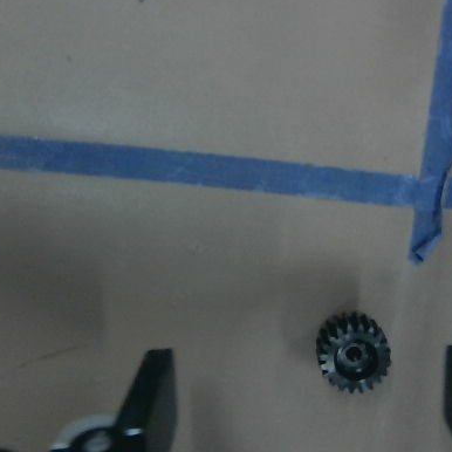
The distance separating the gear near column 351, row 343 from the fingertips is 1.5 centimetres.
